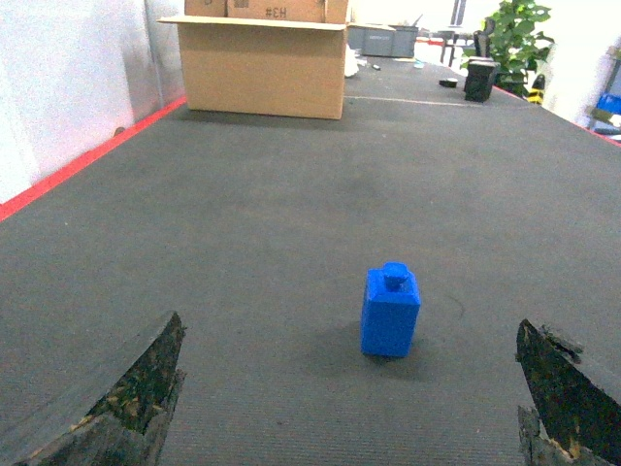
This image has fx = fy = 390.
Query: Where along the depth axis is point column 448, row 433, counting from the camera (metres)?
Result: 0.314
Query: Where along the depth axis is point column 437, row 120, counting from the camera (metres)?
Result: 1.222
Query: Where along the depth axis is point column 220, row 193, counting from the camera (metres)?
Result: 0.681
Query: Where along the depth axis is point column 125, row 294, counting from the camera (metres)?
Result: 0.439
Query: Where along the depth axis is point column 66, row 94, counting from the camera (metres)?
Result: 0.770
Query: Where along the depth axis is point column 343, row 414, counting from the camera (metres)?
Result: 0.324
